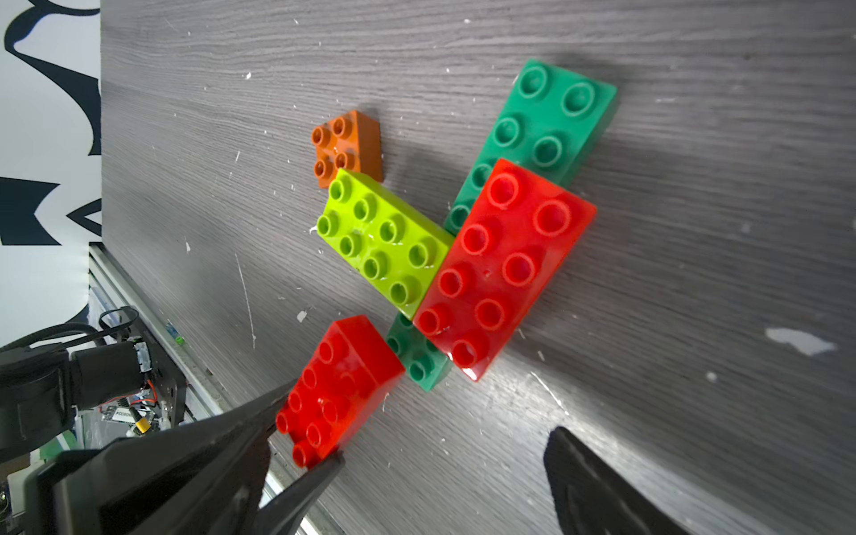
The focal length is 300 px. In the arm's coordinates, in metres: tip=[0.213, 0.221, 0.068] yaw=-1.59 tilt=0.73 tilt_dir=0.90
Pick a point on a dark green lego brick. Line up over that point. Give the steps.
Dark green lego brick: pixel (426, 363)
Going straight down, the gripper lands at: (485, 379)
Error right in the image ≈ -0.015 m
Error up in the image ≈ 0.012 m
Image right, in the arm's axes = (cos(yaw), sin(yaw)) = (cos(-1.59), sin(-1.59)) = (-0.019, -1.000)
Image up, in the arm's axes = (-sin(yaw), cos(yaw)) = (1.000, -0.019)
Move = error right · image right + error up · image up = -0.015 · (-0.019, -1.000) + 0.012 · (1.000, -0.019) = (0.012, 0.015) m
Goal = tip + move = (0.213, 0.221) + (0.012, 0.015) = (0.225, 0.236) m
Distance to move = √(0.012² + 0.015²) = 0.019 m
Lined up before moving (within 0.02 m)? 0.019 < 0.02, so yes
